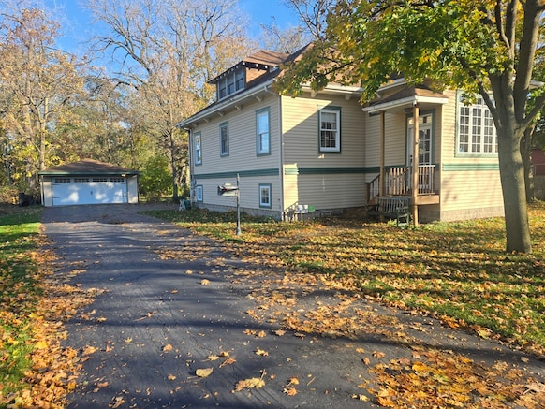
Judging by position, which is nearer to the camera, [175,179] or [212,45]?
[175,179]

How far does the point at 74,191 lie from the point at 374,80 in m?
25.1

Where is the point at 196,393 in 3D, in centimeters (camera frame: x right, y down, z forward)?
(-61, 151, 287)

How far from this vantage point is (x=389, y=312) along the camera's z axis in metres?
4.62

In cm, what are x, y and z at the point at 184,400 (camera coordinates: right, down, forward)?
(-69, 151, 278)

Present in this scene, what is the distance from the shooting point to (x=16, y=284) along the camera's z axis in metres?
5.97

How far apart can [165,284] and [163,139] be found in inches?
1010

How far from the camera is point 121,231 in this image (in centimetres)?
1215

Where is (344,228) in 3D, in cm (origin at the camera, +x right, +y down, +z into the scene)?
(223, 76, 1118)

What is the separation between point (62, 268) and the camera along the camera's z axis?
7.29 metres

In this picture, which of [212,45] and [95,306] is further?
[212,45]

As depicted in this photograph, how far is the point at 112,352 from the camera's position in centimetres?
360

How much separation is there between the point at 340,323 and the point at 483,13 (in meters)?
6.85

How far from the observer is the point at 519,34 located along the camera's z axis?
35.7 ft

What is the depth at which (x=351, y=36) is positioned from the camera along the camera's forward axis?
7346 millimetres

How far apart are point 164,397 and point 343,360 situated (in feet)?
5.28

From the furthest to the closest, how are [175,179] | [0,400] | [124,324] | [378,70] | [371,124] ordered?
[175,179]
[371,124]
[378,70]
[124,324]
[0,400]

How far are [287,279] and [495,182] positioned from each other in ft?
36.4

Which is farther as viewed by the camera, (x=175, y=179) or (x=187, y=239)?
(x=175, y=179)

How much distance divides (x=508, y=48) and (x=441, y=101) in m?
3.80

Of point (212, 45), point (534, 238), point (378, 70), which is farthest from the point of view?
point (212, 45)

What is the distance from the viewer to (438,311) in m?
4.62

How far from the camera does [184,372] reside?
3182 mm
